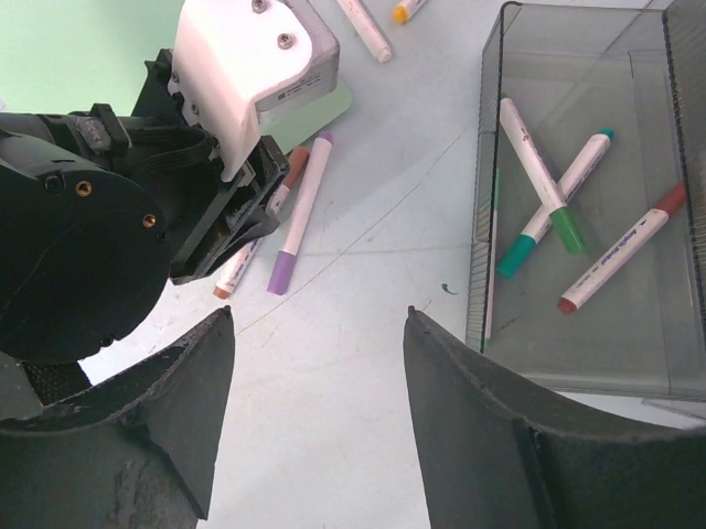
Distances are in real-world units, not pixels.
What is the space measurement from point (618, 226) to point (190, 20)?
0.987 ft

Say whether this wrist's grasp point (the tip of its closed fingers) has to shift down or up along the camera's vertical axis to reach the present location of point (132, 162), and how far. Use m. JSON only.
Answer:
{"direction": "up", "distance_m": 0.060}

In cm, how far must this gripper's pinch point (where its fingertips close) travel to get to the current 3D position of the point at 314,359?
19.2

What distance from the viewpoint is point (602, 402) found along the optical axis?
325mm

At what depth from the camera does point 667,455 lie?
42 mm

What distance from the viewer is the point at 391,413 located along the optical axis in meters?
0.33

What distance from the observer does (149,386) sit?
0.08 metres

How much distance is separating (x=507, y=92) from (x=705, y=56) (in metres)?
0.12

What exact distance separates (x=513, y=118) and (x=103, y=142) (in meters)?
0.26

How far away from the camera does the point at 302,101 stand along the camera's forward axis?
0.20 m

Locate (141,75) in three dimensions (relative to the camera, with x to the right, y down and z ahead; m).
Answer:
(-0.164, -0.146, 0.356)

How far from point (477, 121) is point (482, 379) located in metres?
0.30

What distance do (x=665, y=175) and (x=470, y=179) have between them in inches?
5.23

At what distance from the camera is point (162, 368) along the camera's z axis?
9.2 centimetres

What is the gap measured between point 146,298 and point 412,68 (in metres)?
0.29

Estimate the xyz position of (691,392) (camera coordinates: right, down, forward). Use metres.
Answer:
(0.219, 0.083, 0.320)

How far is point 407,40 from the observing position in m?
0.36

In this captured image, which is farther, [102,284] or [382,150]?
[382,150]

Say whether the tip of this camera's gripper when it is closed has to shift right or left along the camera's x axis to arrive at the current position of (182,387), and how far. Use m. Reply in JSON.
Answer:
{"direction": "left", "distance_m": 0.022}

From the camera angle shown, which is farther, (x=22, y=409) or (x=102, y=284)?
(x=22, y=409)

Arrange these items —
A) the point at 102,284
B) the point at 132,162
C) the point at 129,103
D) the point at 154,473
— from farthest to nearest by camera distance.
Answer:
the point at 129,103 → the point at 132,162 → the point at 102,284 → the point at 154,473

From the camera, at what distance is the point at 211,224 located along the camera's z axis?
0.761 ft

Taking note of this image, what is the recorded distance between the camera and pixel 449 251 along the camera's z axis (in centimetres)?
34.2

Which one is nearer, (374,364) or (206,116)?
(206,116)

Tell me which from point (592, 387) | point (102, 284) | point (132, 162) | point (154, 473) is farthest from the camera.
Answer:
point (592, 387)

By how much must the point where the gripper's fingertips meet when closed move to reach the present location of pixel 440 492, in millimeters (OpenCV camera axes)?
(30, 32, -45)

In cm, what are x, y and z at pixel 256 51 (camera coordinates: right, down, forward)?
(-3.6, -7.9, 17.3)
